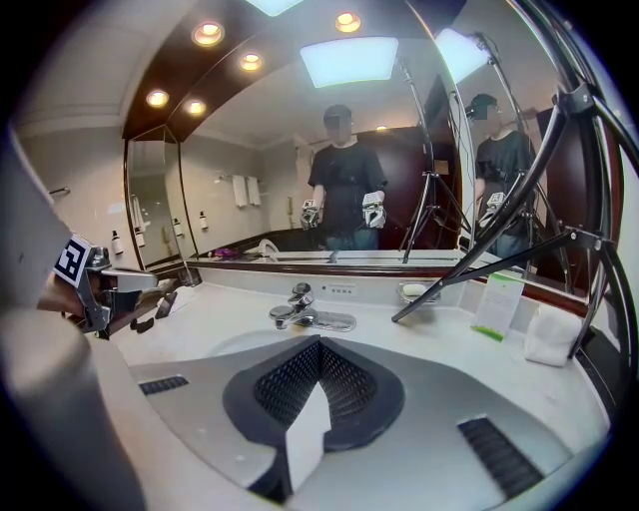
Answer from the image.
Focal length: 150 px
- viewer distance to pixel (251, 342): 0.352 m.
- pixel (298, 290) or pixel (211, 167) in front: Pixel (298, 290).
- pixel (366, 273) camera depth: 0.399 m.
- true distance pixel (298, 290) to pixel (366, 273): 0.190 m.
- nearer the camera, pixel (359, 243) or pixel (382, 126): Pixel (359, 243).
- camera-to-pixel (398, 287) distance: 0.362 m.
- straight-line distance pixel (359, 243) to pixel (382, 126): 1.339 m.
- pixel (211, 167) distance from pixel (251, 342): 1.650 m.
